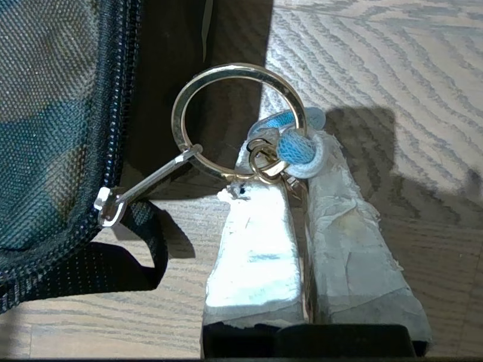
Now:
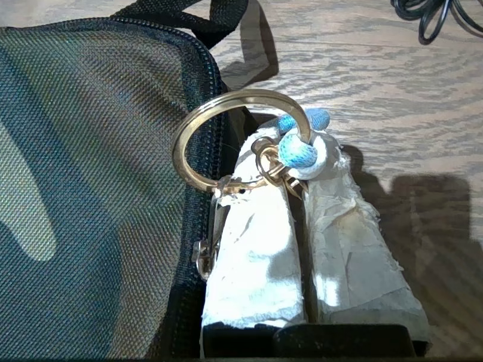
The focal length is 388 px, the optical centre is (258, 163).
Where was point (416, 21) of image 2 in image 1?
out of view
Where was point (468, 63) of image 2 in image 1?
out of view
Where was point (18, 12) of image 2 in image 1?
out of view
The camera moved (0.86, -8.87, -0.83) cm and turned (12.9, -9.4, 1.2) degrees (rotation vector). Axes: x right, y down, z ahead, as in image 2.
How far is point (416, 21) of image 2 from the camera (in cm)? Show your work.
Match in image 1: out of view, so can't triangulate
Estimated depth ≈ 29.0 cm
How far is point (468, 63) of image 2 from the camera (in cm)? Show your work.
Match in image 1: out of view, so can't triangulate
Estimated depth ≈ 28.0 cm
